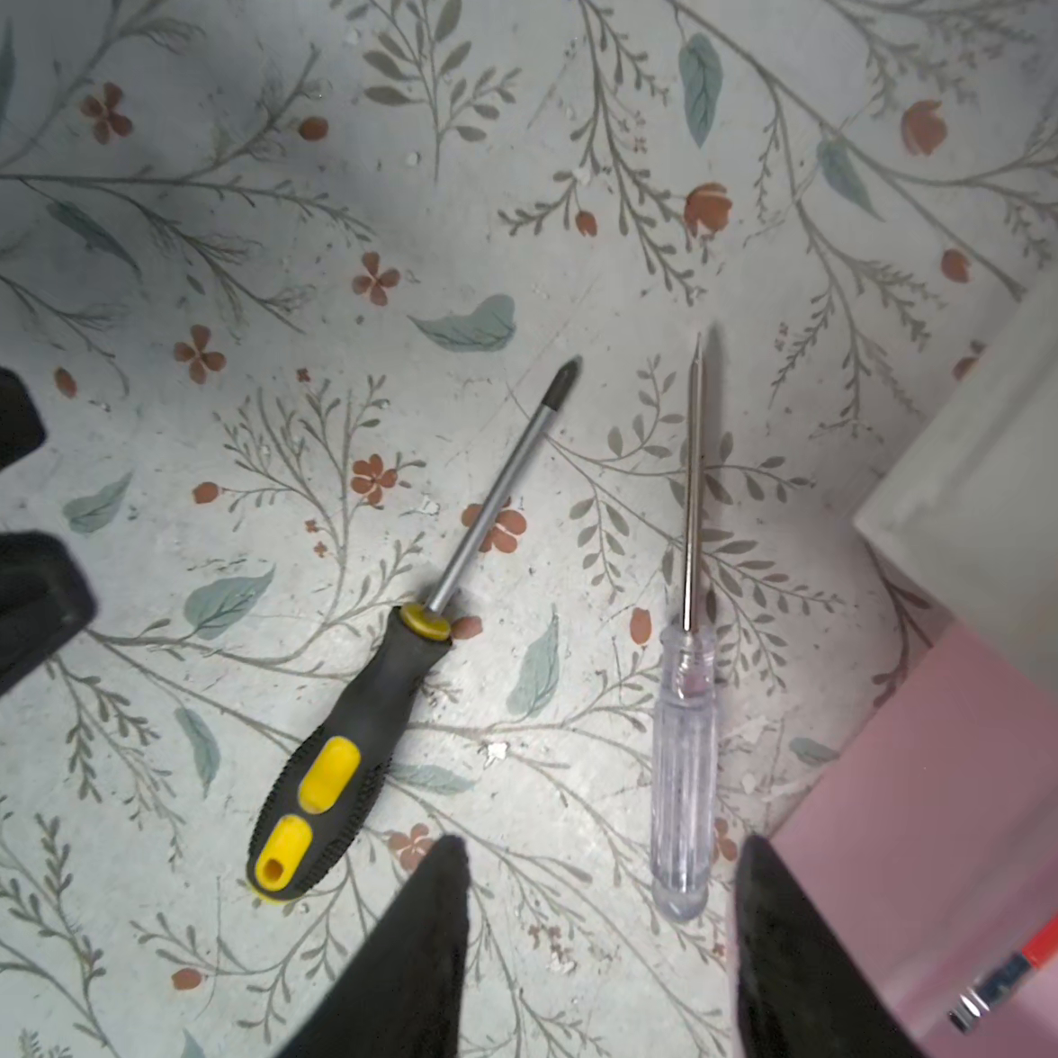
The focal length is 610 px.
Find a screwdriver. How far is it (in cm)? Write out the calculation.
Pixel: (324, 793)
Opposite edges: (266, 897), (561, 366)
Span in pixels = sqrt((561 - 266)**2 + (897 - 366)**2) = 607 px
True span ~ 15.2 cm
Depth = focal length * true span / span in pixels = 610 * 15.2 / 607 = 15.3 cm
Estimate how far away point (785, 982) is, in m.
0.068
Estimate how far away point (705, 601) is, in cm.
16.5
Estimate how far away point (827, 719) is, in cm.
16.6
